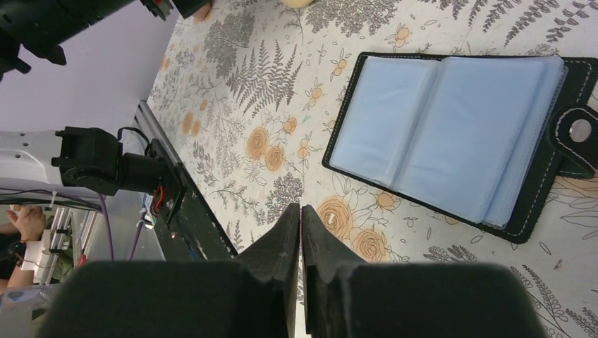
1. How far does the card holder seen at x=449, y=149 sit from the gripper fingertips?
a) 482mm b) 227mm c) 1024mm d) 107mm
d) 107mm
